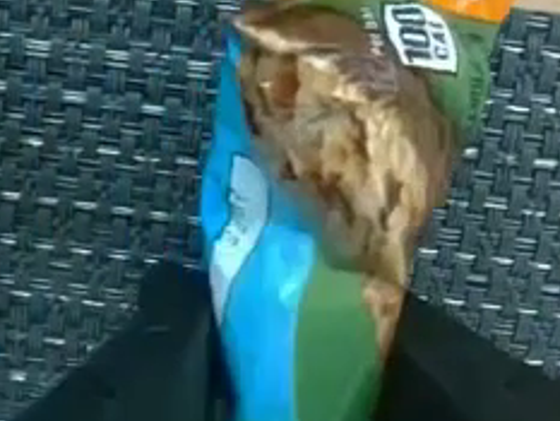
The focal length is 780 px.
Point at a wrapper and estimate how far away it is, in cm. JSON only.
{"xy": [352, 95], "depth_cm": 7.7}
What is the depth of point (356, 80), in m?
0.078
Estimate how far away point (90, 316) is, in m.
0.114
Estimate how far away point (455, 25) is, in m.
0.085
